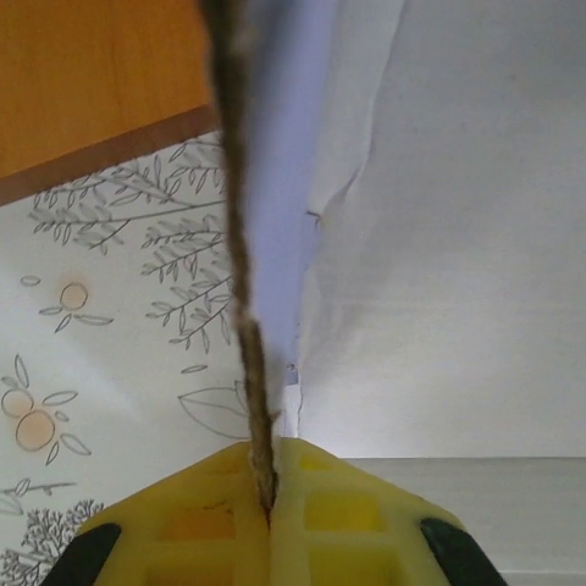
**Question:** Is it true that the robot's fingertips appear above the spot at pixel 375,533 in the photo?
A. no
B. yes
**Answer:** B

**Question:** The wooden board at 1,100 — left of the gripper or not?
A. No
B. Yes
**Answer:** B

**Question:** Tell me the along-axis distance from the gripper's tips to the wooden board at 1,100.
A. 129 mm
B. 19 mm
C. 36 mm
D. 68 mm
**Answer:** D

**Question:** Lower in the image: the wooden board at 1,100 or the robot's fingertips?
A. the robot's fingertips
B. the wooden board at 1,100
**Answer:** A

